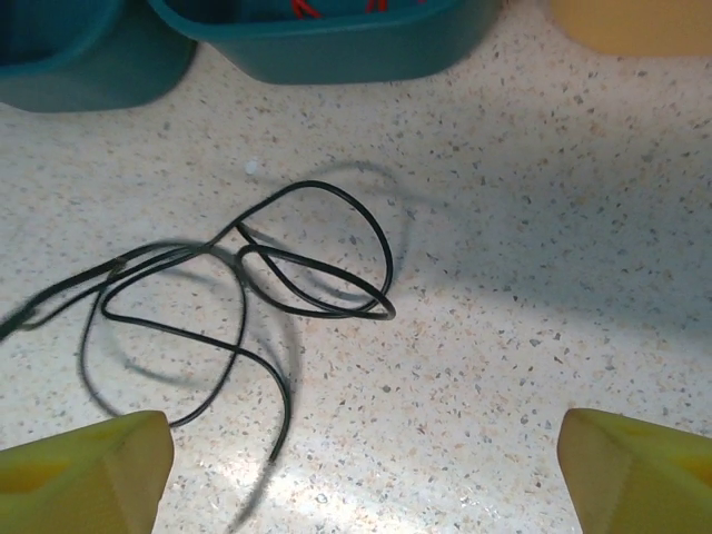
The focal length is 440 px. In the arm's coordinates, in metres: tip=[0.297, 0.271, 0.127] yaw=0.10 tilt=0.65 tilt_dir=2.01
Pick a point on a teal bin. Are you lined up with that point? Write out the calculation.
Teal bin: at (72, 55)
Where the gripper would land if lowered vertically: (422, 380)
Gap right in the image ≈ -0.142 m
Gap up in the image ≈ 0.145 m
Image right, in the arm's axes = (cos(yaw), sin(yaw)) = (cos(0.10), sin(0.10)) = (0.995, 0.100)
Image up, in the arm's axes = (-sin(yaw), cos(yaw)) = (-0.100, 0.995)
Move = gap right × image right + gap up × image up = -0.142 × (0.995, 0.100) + 0.145 × (-0.100, 0.995) = (-0.156, 0.130) m
Goal = tip + move = (0.297, 0.271) + (-0.156, 0.130) = (0.141, 0.401) m
Length of the move = √((-0.156)² + 0.130²) = 0.203 m
Lined up (within 0.02 m)? 0.203 ≥ 0.02, so no
